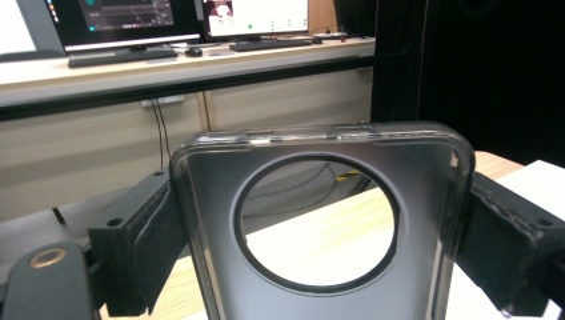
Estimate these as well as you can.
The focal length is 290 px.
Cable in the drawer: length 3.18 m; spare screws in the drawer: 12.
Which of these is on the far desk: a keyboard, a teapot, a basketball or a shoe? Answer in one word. Keyboard
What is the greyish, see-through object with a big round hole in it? It is a phone case with a round cutout.
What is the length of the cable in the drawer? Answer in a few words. 3.18 m
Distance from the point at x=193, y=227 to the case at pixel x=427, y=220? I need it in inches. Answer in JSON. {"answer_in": 2.5}
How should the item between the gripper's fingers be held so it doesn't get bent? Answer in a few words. Gently, by its side edges.
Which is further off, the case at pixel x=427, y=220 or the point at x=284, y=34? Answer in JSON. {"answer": "point at x=284, y=34"}
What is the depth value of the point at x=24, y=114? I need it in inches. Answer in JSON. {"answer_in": 27.5}
